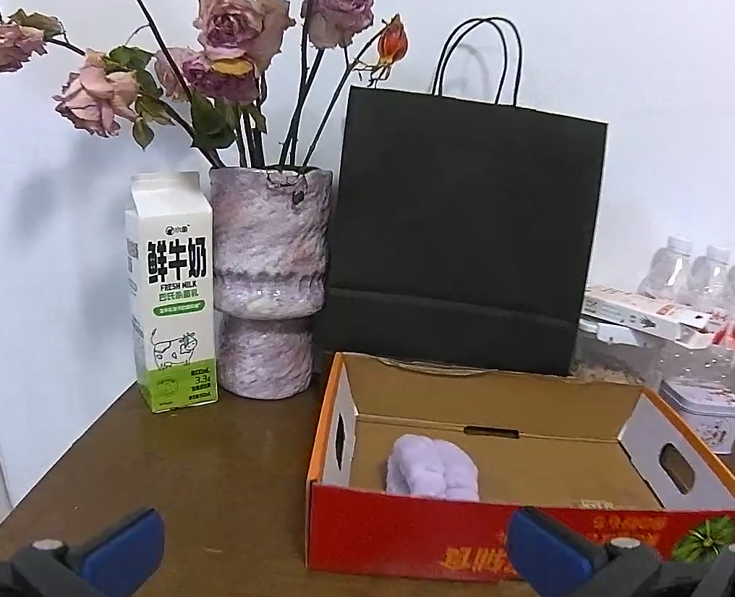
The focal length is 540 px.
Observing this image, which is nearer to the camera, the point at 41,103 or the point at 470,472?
the point at 470,472

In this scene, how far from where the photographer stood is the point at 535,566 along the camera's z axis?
0.372 feet

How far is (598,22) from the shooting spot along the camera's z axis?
539 mm

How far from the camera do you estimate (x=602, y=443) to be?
52.0 cm

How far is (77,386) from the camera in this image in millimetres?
685

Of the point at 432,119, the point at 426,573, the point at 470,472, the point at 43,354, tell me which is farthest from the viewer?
the point at 43,354

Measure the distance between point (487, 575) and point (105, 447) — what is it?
0.339 meters

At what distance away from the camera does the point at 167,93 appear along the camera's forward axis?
48.6cm

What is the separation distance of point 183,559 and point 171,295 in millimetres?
252

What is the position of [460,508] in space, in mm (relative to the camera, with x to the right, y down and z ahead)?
(55, 120, 292)

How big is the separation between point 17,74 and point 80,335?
384mm

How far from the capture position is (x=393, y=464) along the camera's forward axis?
0.391m

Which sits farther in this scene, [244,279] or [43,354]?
[43,354]

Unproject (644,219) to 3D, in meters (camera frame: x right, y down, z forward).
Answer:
(0.336, -0.106, 0.593)

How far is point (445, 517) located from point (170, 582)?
6.97 inches

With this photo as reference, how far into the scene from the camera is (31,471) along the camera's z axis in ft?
2.397

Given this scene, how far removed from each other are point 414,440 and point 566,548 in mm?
298

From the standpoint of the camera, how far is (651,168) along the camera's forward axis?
578 mm

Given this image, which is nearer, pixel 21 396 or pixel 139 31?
pixel 139 31

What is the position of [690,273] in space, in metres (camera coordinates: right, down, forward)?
(0.408, -0.046, 0.597)

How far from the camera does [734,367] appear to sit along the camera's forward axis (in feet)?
1.892

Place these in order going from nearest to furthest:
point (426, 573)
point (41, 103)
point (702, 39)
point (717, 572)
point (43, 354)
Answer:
point (717, 572) < point (426, 573) < point (702, 39) < point (41, 103) < point (43, 354)

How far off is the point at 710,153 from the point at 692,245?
12.8 centimetres
